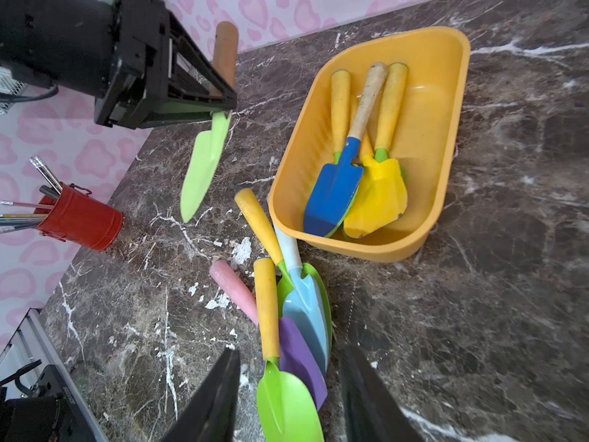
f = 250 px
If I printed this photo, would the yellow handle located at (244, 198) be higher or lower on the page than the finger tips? In the photo, the yellow handle located at (244, 198) appears higher than the finger tips.
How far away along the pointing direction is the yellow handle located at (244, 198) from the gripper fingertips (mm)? Looks like 224 millimetres.
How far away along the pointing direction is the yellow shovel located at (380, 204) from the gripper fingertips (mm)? Looks like 167 millimetres.
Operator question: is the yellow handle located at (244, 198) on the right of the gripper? nope
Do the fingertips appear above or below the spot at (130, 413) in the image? The fingertips appear above the spot at (130, 413) in the image.
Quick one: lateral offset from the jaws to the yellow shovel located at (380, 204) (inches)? Probably 3.7 inches to the right.
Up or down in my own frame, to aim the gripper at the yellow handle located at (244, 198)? It's down in the gripper's frame.
